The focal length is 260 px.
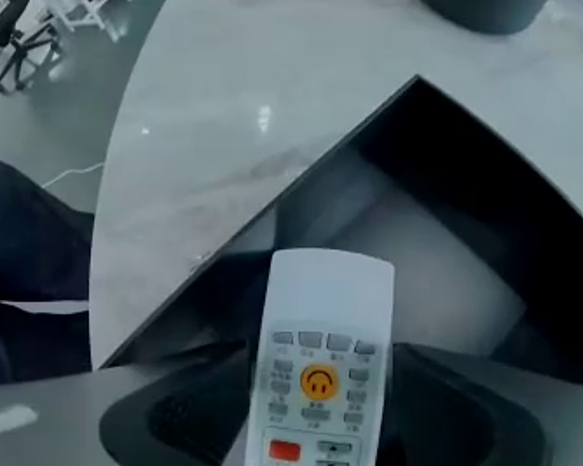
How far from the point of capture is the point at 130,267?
54.3 centimetres

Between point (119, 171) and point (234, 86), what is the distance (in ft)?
1.159

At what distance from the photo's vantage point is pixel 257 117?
1.870 ft

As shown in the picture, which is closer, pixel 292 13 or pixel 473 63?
pixel 473 63

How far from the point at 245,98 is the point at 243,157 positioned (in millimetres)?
162

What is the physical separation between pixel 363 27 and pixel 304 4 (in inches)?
8.33

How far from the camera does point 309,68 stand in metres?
0.582

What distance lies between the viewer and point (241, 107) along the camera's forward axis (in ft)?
1.912

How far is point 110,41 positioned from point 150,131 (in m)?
4.191

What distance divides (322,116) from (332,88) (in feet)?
0.280

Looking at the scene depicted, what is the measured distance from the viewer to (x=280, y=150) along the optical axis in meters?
0.545

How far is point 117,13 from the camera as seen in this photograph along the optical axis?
10.435 ft

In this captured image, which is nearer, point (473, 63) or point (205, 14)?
point (473, 63)

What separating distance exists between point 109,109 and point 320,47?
3217 mm

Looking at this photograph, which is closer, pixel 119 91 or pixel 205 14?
pixel 205 14

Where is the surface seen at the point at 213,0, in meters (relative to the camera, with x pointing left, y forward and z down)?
(0.289, 0.708, -0.775)

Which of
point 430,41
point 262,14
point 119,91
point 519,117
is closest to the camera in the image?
point 519,117

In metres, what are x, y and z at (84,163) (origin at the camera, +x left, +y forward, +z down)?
(2.317, 2.550, -0.736)

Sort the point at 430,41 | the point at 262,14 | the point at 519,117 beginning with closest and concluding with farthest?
1. the point at 519,117
2. the point at 430,41
3. the point at 262,14

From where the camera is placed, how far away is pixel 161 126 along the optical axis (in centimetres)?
60.7

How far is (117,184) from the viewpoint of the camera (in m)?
0.593

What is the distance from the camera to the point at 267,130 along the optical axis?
0.559 meters

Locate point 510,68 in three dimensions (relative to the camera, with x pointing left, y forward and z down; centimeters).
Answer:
(-60.0, 50.7, -46.1)
